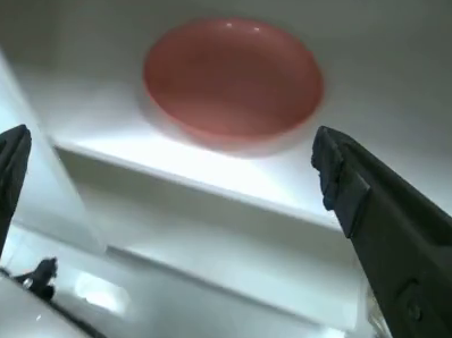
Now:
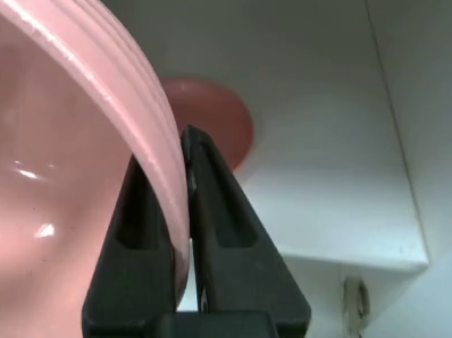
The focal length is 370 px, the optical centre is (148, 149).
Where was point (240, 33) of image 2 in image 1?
out of view
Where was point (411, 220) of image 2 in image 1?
out of view
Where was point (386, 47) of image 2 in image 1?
out of view
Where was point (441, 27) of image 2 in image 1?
out of view
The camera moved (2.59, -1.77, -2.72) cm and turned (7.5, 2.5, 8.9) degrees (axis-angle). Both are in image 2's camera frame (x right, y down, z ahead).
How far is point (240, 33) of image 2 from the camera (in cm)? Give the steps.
Match in image 1: out of view, so can't triangulate
Depth ≈ 46.7 cm
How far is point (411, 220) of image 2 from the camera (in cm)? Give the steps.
Match in image 1: out of view, so can't triangulate
Depth ≈ 28.6 cm
